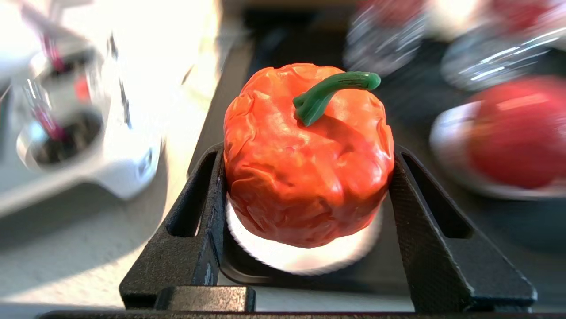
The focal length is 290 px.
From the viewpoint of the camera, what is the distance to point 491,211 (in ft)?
0.745

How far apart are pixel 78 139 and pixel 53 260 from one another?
96 mm

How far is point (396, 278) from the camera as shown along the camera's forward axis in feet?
0.661

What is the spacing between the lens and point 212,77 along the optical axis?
0.340 metres

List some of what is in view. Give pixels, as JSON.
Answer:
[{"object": "pale dish", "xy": [455, 134]}]

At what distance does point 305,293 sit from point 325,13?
1.015 ft

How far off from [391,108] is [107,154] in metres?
0.262

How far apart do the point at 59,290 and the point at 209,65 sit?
26.7 centimetres

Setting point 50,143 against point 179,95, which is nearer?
point 50,143

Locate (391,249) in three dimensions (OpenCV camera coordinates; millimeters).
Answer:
(82, 68, 213)

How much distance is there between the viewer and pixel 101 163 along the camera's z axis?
0.190m

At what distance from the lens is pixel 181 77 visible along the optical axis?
339 millimetres

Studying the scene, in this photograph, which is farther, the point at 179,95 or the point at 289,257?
the point at 179,95

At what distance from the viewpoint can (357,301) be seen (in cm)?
19.7

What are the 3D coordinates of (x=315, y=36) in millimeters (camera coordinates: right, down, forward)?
(41, -151, 350)

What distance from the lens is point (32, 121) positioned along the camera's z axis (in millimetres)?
216

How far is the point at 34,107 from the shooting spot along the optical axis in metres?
0.224
